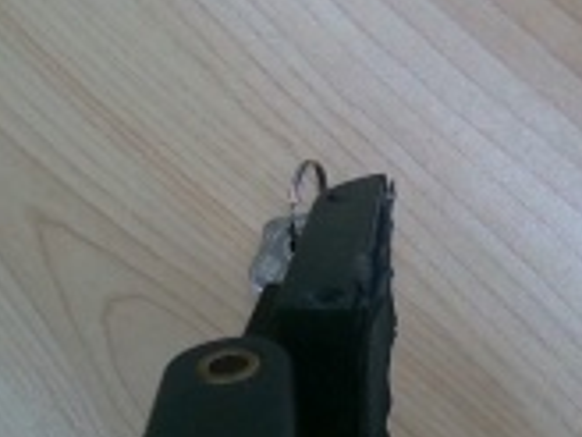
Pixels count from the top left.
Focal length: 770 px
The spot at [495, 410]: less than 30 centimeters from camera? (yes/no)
yes
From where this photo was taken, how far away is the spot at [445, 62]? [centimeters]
Close to 19.4 centimeters.
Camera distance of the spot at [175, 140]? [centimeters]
I'd estimate 20.4 centimeters.
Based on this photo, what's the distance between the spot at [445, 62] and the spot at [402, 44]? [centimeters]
It comes to 1.2 centimeters.
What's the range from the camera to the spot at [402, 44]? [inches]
The depth is 7.8 inches.
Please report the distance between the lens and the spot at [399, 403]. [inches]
The camera is 7.0 inches from the spot at [399, 403].
